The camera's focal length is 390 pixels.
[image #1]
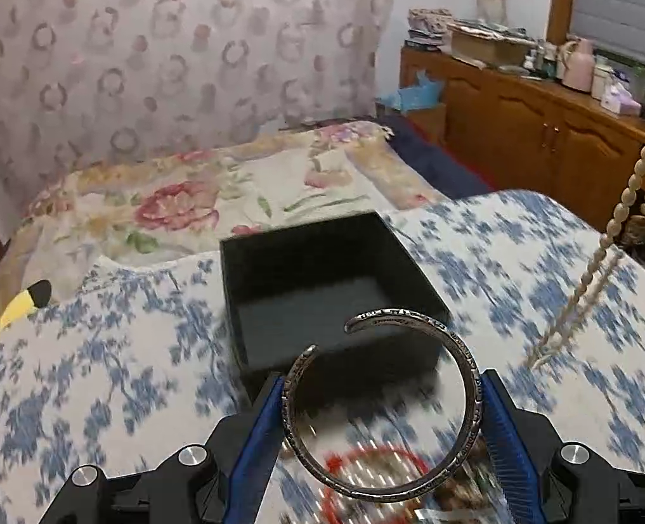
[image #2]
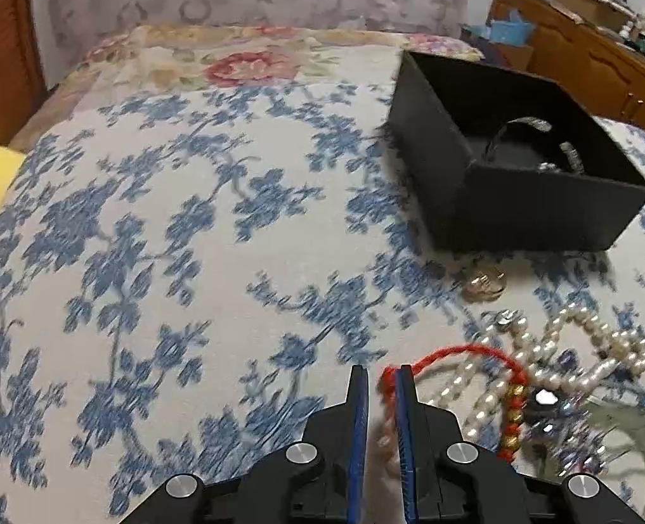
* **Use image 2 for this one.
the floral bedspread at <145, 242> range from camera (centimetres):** 18
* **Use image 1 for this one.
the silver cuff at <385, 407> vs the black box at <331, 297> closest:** silver cuff
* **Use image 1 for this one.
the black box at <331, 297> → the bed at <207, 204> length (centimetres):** 81
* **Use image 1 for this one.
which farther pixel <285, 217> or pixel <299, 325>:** pixel <285, 217>
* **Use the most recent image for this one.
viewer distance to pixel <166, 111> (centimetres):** 26
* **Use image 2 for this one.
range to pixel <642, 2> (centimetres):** 111
